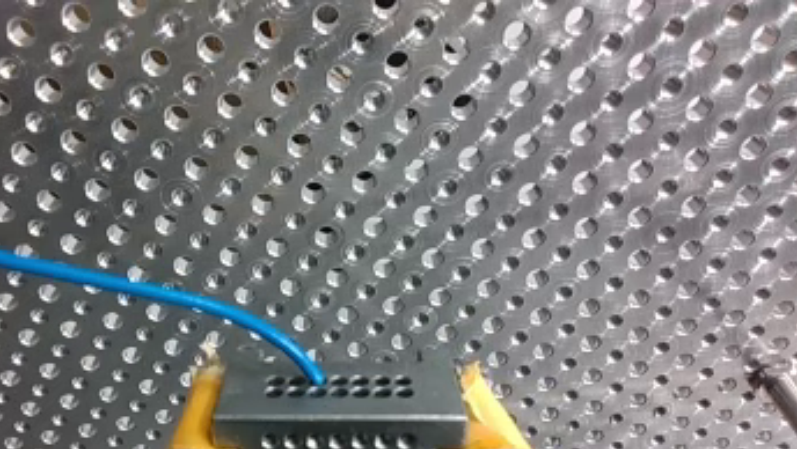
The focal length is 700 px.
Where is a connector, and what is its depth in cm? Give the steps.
Position in the image: (341, 401)
Endpoints: (216, 413), (464, 413)
Apparent size = 464 - 216 = 248 px
Real size ≈ 4.0 cm
Depth = focal length × real size / apparent size = 700 × 4.0 / 248 = 11.3 cm
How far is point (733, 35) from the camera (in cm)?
23.1
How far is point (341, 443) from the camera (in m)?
0.114
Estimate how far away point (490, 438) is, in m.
0.114
